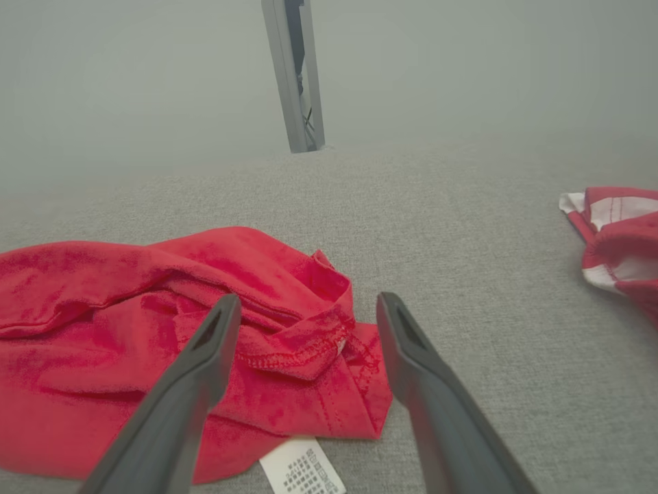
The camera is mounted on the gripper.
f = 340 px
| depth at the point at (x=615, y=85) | 615mm |
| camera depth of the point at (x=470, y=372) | 162mm |
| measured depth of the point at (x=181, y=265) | 166mm |
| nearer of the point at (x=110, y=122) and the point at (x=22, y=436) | the point at (x=22, y=436) |
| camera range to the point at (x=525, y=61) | 597mm |
